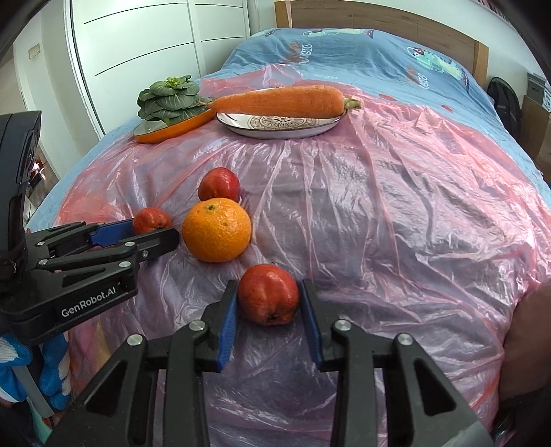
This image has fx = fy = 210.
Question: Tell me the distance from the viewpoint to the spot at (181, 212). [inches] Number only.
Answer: 6.4

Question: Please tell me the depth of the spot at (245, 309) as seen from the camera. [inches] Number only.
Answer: 4.0

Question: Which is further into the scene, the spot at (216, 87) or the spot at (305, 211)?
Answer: spot at (216, 87)

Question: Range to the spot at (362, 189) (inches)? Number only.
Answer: 5.8

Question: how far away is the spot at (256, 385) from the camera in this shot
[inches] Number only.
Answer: 3.3

